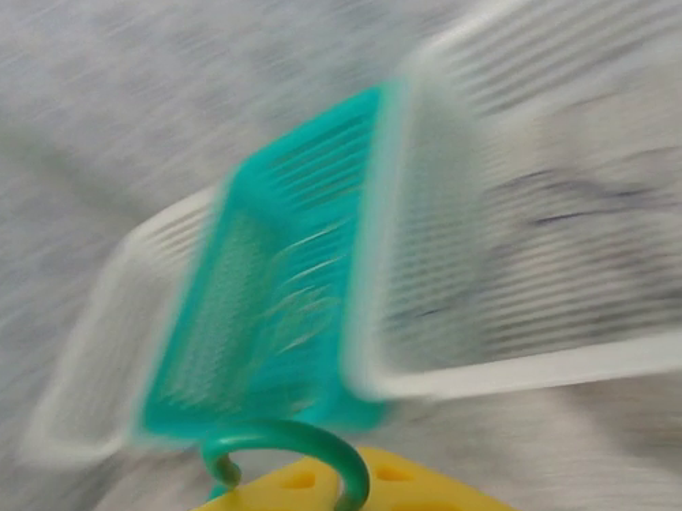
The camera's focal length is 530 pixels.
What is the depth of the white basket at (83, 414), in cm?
68.4
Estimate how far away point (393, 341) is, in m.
0.360
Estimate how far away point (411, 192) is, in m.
0.432
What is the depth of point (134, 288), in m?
0.811
